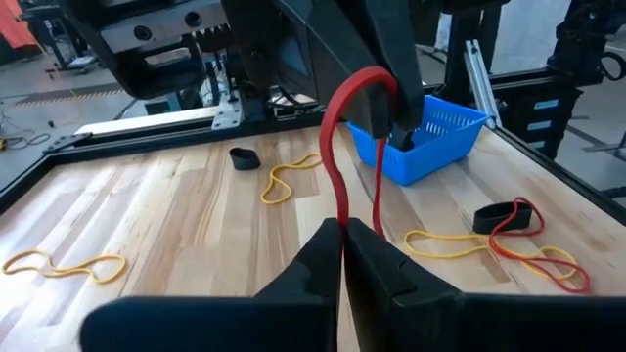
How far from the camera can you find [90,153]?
54.7cm

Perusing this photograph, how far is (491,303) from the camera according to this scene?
0.035m

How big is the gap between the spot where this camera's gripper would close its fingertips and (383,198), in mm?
279

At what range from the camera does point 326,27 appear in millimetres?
84

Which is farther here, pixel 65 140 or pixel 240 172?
pixel 65 140

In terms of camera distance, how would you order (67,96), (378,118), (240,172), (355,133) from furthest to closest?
1. (67,96)
2. (240,172)
3. (355,133)
4. (378,118)

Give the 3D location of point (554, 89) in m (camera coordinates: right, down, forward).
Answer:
(0.439, -0.164, 0.576)

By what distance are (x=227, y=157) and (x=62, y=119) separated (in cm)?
374.0

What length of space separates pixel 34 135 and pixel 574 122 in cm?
449.7

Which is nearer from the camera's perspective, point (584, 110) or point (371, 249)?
point (371, 249)

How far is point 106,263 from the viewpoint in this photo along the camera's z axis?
0.338 meters

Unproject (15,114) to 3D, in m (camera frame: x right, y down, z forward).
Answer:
(-3.332, -0.709, 3.487)

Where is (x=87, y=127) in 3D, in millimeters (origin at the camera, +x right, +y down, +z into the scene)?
(-489, -110, 674)

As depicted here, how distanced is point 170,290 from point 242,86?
1.163 ft

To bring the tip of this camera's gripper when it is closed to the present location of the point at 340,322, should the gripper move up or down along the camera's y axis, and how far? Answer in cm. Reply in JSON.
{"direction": "down", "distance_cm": 9.7}

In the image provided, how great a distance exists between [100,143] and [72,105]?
393.2 cm

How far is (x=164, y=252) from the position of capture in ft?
1.123

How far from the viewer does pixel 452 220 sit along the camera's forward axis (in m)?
0.337

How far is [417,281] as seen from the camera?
0.208 ft

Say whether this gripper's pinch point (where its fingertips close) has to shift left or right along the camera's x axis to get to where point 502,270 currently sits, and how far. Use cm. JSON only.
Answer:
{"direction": "right", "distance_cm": 15.5}

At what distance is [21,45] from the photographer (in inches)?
169.20

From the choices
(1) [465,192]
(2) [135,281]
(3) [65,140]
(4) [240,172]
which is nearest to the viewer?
(2) [135,281]

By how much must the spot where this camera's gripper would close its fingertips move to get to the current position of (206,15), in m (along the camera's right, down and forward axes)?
(-0.053, -0.083, 0.014)

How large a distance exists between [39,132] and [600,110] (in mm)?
4715

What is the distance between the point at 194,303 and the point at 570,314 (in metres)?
0.042

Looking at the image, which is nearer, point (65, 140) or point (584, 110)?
point (65, 140)

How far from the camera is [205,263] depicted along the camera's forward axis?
1.062 feet
